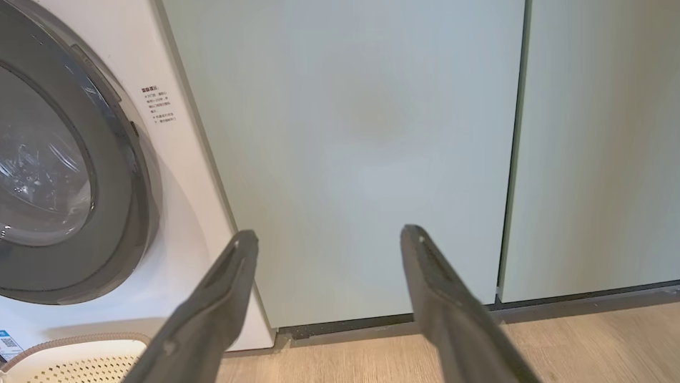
> depth from camera for the pale green cabinet panels at 374,115
A rough figure will do. Reply in plain English.
The z-distance from the camera to the pale green cabinet panels at 374,115 is 18 inches.
> I'm wondering how far the spot at pixel 343,66 is from the pale green cabinet panels at 374,115. A rough figure will do. Reply in plain English.
The estimated distance from the spot at pixel 343,66 to the pale green cabinet panels at 374,115 is 3 inches.
> Depth of the spot at pixel 329,218 from the viewer? A rough figure will do. Reply in plain English.
Looking through the camera, the spot at pixel 329,218 is about 21 inches away.
> If I'm looking through this camera, how far away is the spot at pixel 499,298? A rough figure will do. Reply in plain English.
The spot at pixel 499,298 is at a depth of 25 inches.
